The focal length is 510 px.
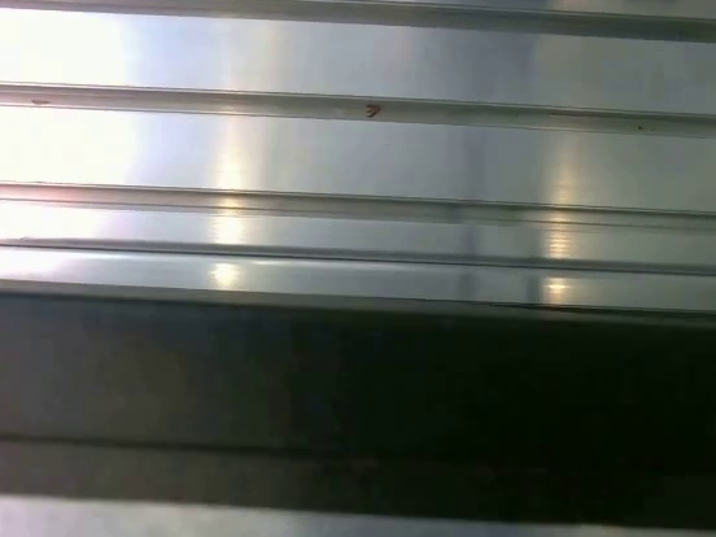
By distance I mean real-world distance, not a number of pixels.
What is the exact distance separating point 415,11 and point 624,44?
88mm

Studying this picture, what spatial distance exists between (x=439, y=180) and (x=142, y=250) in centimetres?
12.5

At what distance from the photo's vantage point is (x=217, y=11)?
212 mm

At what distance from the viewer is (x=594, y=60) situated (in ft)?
0.685

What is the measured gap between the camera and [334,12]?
0.212 meters

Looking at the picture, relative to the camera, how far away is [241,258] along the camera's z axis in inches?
8.35

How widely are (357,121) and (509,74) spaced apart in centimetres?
6.5

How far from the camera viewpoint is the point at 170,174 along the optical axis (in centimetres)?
21.2

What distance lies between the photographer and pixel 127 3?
0.213 meters

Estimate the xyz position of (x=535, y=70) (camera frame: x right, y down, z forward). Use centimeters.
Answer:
(7.3, -8.2, 20.9)

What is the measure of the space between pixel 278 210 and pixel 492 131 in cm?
9.4

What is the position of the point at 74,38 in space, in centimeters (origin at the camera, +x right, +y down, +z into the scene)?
(-11.5, -9.4, 21.2)

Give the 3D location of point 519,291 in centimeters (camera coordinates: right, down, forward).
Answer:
(6.7, 0.9, 21.0)

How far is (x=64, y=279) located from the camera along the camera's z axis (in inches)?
8.32

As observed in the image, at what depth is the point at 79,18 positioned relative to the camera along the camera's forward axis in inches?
8.34

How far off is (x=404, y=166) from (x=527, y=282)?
7.0 centimetres

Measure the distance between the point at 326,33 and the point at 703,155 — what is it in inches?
6.47

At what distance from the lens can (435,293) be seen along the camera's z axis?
21.1cm
